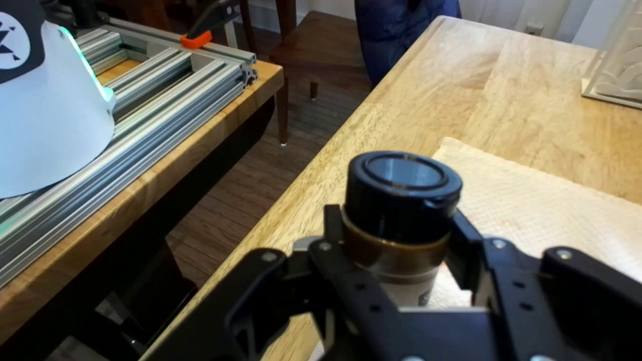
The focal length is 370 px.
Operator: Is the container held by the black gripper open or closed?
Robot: The container is closed with a black lid.
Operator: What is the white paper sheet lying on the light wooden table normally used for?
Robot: Wiping and drying surfaces or hands.
Operator: the depth at the surface at (263, 88)? (in centimetres) Digits only.
Robot: 47
Operator: Could you check if the bottle seen at (395, 253) is closer to the camera than 30 cm?
Robot: yes
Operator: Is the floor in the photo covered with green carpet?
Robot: No, it is not.
